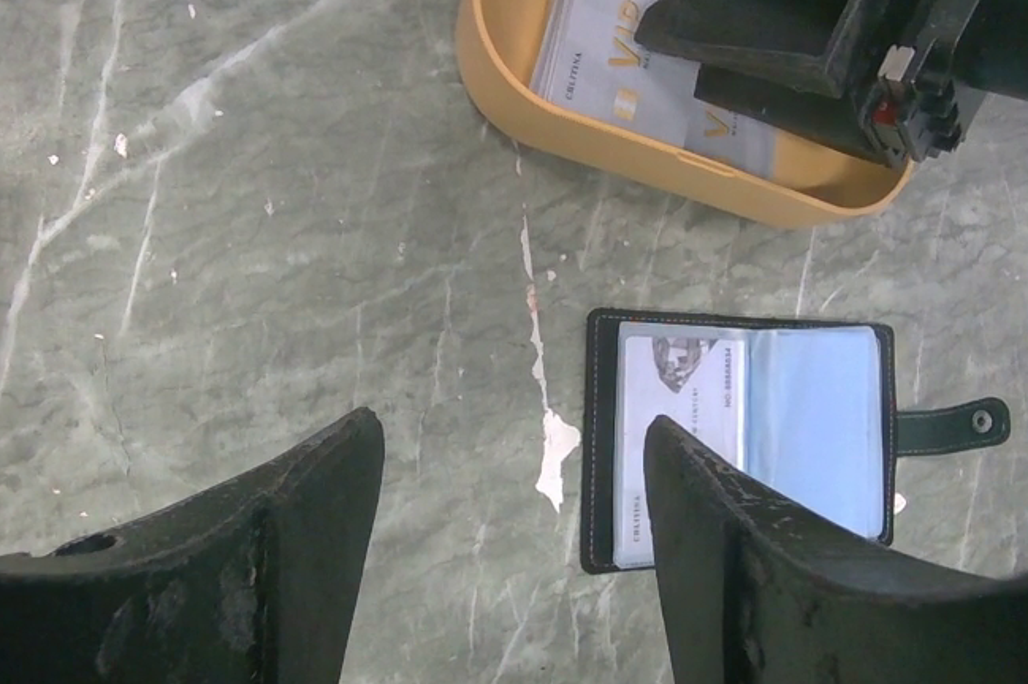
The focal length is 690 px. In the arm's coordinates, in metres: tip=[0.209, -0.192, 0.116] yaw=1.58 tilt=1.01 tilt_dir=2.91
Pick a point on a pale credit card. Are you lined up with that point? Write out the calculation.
Pale credit card: pixel (683, 382)
Spot straight below the gripper: (415, 415)
Gap right in the image ~ 0.106 m
Gap up in the image ~ 0.014 m
Image right, in the arm's axes = (cos(yaw), sin(yaw)) = (cos(1.58), sin(1.58)) = (-0.009, 1.000)
Image up, in the arm's axes = (-sin(yaw), cos(yaw)) = (-1.000, -0.009)
Move = gap right * image right + gap up * image up = 0.106 * (-0.009, 1.000) + 0.014 * (-1.000, -0.009) = (-0.015, 0.106) m
Goal = tip + move = (0.209, -0.192) + (-0.015, 0.106) = (0.194, -0.086) m
Length of the move = sqrt((-0.015)**2 + 0.106**2) = 0.107 m
Lined up (within 0.02 m)? 0.107 >= 0.02, so no
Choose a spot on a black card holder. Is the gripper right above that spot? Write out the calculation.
Black card holder: pixel (963, 428)
Spot straight below the gripper: (415, 415)
Gap right in the image ~ 0.271 m
Gap up in the image ~ -0.004 m
Image right, in the arm's axes = (cos(yaw), sin(yaw)) = (cos(1.58), sin(1.58)) = (-0.009, 1.000)
Image up, in the arm's axes = (-sin(yaw), cos(yaw)) = (-1.000, -0.009)
Move = gap right * image right + gap up * image up = 0.271 * (-0.009, 1.000) + (-0.004) * (-1.000, -0.009) = (0.002, 0.271) m
Goal = tip + move = (0.209, -0.192) + (0.002, 0.271) = (0.211, 0.079) m
Length of the move = sqrt(0.002**2 + 0.271**2) = 0.271 m
Lined up (within 0.02 m)? 0.271 >= 0.02, so no
